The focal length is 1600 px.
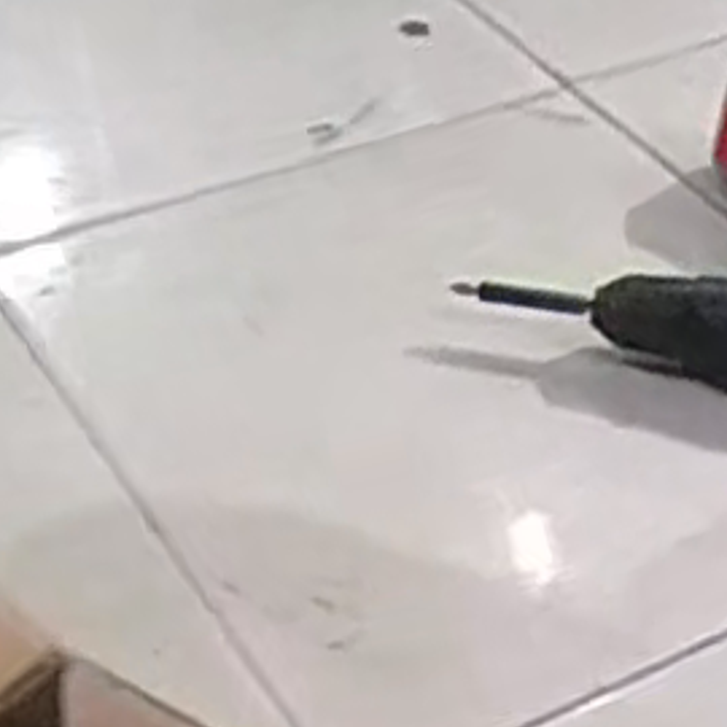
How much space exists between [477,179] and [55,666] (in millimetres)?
502

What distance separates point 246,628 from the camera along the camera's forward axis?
2.175 ft

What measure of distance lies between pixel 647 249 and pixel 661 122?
12.8cm

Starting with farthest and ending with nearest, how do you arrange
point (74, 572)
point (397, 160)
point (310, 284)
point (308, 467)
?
point (397, 160) → point (310, 284) → point (308, 467) → point (74, 572)

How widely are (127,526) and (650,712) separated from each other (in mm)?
237

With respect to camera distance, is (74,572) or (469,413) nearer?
(74,572)

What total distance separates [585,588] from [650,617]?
0.100 ft

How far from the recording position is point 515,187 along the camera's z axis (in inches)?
37.09

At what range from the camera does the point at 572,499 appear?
28.82 inches

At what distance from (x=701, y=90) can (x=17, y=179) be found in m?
0.41

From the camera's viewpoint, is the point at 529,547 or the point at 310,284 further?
the point at 310,284

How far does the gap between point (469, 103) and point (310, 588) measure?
1.351 ft

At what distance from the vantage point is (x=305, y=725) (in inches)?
24.78

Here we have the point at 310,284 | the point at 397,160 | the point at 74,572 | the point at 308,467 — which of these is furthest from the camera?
the point at 397,160

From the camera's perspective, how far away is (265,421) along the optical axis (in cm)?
76.5

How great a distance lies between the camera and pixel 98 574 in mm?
663

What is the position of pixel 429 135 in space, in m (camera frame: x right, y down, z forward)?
(0.039, -0.136, 0.981)

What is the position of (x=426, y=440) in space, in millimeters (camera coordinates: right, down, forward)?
(30, 37, 764)

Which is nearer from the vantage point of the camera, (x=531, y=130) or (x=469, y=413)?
(x=469, y=413)

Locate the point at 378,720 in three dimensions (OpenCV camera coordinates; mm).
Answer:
(6, 143, 635)

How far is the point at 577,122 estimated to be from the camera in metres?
0.96

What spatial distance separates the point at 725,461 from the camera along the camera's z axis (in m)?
0.76

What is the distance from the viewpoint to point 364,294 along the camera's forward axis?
33.87 inches
